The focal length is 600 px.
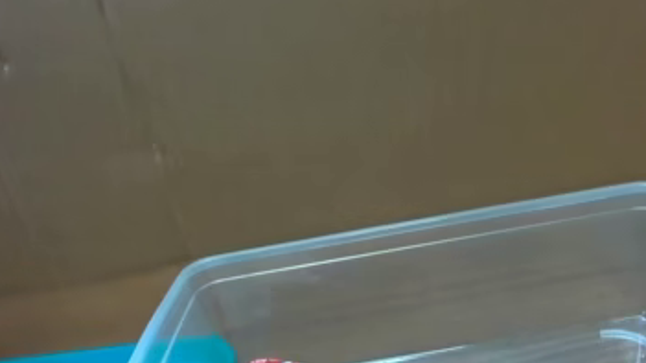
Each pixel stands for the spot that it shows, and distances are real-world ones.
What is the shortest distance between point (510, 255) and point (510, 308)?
0.133 feet

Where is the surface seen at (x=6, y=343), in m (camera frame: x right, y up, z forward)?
(-0.287, -0.149, 0.562)

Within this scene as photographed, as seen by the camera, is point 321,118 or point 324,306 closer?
point 324,306

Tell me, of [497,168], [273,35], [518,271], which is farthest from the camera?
[497,168]

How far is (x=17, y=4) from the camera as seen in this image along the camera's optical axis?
1.864ft

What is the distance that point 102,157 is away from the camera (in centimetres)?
61.4

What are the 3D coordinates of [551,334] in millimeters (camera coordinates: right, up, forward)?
(161, -107, 399)

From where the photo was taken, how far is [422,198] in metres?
0.63

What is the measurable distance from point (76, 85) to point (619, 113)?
53.9 centimetres

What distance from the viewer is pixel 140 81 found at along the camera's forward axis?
0.59 meters

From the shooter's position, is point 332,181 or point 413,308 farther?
point 332,181

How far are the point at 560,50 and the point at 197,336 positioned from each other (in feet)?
1.45

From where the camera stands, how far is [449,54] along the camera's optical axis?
1.920 ft

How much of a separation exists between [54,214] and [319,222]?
268 millimetres

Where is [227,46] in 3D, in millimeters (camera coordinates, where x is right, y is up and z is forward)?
(-87, 124, 581)

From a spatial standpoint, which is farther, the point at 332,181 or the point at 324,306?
the point at 332,181

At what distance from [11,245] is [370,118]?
39.1 centimetres

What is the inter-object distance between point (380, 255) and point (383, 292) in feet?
0.09

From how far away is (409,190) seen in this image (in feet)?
2.06

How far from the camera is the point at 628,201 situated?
37.2 centimetres

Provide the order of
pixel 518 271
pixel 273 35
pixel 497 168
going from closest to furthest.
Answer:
pixel 518 271
pixel 273 35
pixel 497 168

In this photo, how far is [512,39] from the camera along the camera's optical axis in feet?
1.91

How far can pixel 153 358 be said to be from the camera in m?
0.31
